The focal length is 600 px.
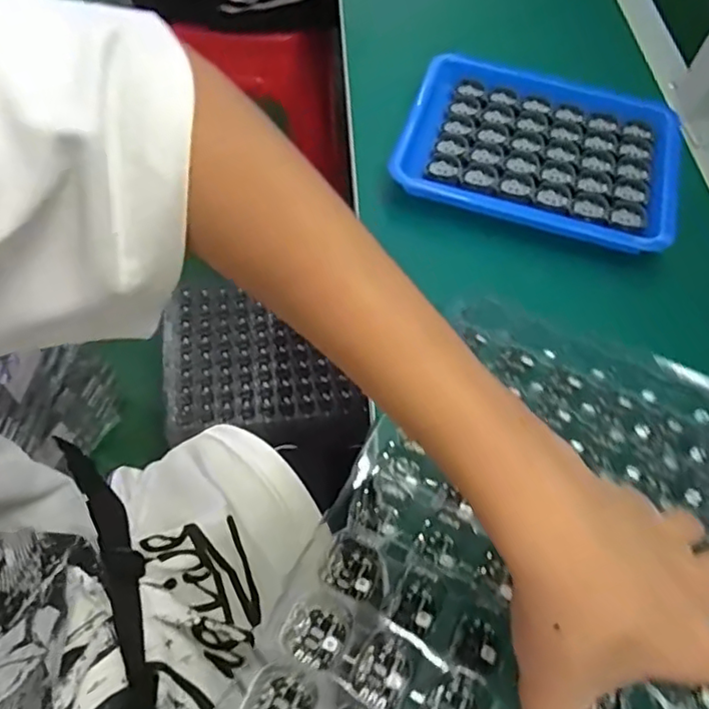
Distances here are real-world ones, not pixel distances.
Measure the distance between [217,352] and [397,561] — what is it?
73.6cm

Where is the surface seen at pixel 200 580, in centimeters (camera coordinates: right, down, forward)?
(-10.9, 16.1, 42.3)

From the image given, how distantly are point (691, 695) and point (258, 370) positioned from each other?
0.770 metres

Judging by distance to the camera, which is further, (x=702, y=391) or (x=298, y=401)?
(x=298, y=401)

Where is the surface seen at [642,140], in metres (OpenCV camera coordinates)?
(0.243, -0.181, 0.504)

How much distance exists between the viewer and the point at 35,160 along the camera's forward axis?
17.4cm

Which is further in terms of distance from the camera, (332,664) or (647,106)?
(647,106)

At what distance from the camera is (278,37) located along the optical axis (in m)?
0.982

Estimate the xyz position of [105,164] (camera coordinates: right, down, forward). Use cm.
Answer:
(-7.9, -6.0, 18.9)

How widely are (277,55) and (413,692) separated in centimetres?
100.1

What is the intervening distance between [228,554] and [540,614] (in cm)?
26.4

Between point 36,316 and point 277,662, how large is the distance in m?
0.175

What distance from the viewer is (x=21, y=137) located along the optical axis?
0.568ft

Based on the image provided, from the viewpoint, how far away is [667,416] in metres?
0.363

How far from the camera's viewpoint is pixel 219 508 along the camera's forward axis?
0.429m

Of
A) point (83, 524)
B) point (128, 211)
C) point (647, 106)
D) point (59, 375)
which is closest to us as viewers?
point (128, 211)

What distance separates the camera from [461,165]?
48.3 cm

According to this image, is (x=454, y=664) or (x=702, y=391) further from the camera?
(x=702, y=391)

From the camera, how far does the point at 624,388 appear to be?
374 mm

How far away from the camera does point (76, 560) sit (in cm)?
34.0

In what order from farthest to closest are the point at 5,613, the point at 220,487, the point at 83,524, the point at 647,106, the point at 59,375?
the point at 59,375
the point at 647,106
the point at 220,487
the point at 83,524
the point at 5,613

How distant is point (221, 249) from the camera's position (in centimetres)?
21.1

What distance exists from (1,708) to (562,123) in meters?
0.546
